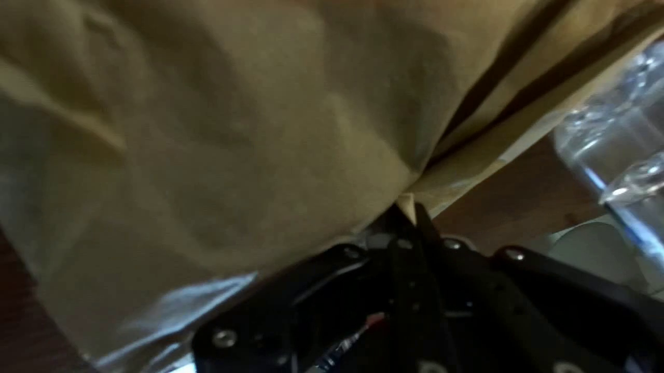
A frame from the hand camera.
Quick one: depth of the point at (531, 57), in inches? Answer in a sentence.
Seen from the camera, the point at (531, 57) lies at a depth of 5.5 in.
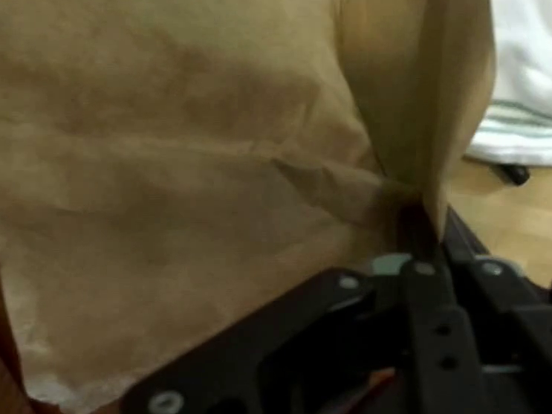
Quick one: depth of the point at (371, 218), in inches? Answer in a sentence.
Seen from the camera, the point at (371, 218) lies at a depth of 6.3 in.
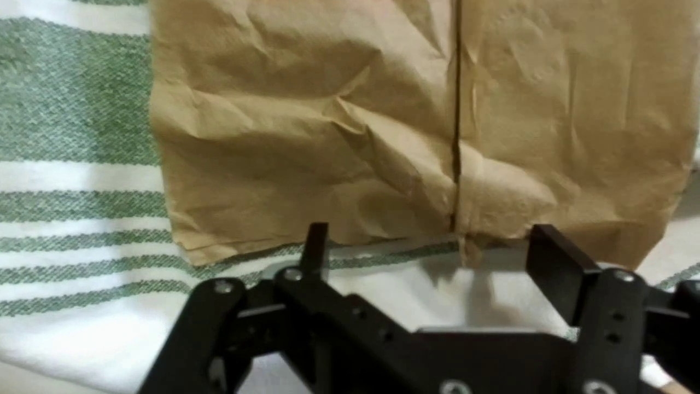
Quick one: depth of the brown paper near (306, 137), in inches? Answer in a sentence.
Seen from the camera, the brown paper near (306, 137) lies at a depth of 6.1 in.
